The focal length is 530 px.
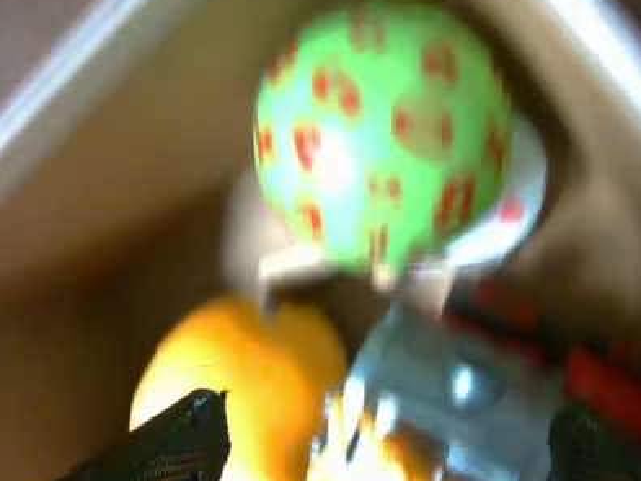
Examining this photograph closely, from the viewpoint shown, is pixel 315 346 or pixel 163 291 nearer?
pixel 315 346

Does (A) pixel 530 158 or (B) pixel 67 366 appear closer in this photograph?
(A) pixel 530 158

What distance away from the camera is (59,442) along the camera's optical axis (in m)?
0.181

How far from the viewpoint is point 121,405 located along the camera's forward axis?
0.686ft

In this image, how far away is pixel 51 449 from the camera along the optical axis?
177 mm

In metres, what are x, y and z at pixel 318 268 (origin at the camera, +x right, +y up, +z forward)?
(0.000, -0.010, 0.197)

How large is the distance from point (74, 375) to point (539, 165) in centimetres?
17.5

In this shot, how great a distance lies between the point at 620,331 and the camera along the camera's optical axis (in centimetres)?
16.1

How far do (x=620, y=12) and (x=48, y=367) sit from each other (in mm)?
220

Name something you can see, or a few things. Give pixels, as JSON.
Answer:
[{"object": "silver toy", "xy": [437, 423]}, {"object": "green ball", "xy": [382, 129]}, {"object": "yellow toy", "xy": [235, 382]}]

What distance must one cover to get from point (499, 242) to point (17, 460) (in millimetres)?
160

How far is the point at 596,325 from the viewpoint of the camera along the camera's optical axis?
0.537 ft

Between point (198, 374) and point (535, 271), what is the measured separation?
113mm

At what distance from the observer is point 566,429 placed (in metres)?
0.085

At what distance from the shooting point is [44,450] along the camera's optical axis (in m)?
0.175

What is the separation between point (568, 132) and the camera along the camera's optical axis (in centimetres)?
15.9

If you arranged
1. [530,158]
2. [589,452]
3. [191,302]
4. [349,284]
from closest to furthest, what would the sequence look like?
1. [589,452]
2. [530,158]
3. [349,284]
4. [191,302]

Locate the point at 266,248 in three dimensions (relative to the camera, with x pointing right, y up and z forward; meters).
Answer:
(-0.020, -0.003, 0.207)
